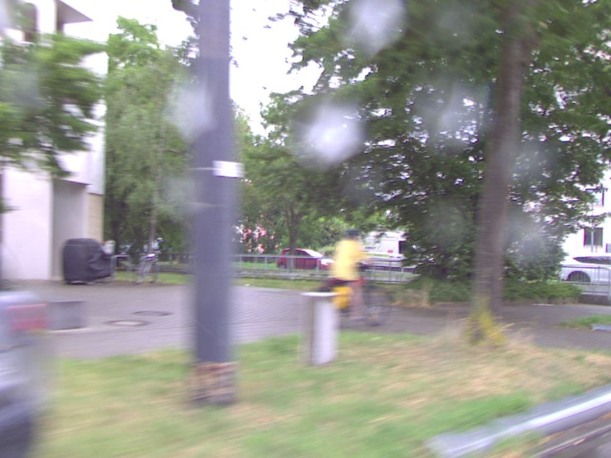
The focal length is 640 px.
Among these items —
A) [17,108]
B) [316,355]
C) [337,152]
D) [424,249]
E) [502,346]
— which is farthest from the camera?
[424,249]

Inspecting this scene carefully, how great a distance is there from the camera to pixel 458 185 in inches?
665

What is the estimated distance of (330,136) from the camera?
19.5m

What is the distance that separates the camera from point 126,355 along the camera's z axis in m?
7.05

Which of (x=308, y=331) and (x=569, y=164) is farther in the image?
(x=569, y=164)

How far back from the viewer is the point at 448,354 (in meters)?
7.55

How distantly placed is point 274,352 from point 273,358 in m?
0.31

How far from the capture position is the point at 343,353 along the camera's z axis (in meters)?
7.47

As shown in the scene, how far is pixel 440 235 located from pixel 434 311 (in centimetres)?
272

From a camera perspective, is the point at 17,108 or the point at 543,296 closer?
the point at 17,108

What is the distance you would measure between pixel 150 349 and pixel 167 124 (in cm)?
1514

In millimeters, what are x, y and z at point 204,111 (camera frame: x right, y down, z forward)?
(-832, -930, 5293)

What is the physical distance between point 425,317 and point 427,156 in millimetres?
5626

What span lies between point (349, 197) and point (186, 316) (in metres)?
8.59

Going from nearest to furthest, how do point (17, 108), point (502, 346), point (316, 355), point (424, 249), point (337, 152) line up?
point (316, 355) → point (502, 346) → point (17, 108) → point (337, 152) → point (424, 249)

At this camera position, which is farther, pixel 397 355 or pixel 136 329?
pixel 136 329

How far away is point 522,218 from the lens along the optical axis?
19.7 meters

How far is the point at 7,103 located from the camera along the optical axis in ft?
27.8

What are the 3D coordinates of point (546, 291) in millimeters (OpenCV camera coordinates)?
(7294, 1856, 20455)

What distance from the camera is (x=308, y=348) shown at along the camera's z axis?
7.23 meters

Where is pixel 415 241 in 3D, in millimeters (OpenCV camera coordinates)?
(2835, 334, 17282)

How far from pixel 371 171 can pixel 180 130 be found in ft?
22.0

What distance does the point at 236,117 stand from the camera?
5.39 metres
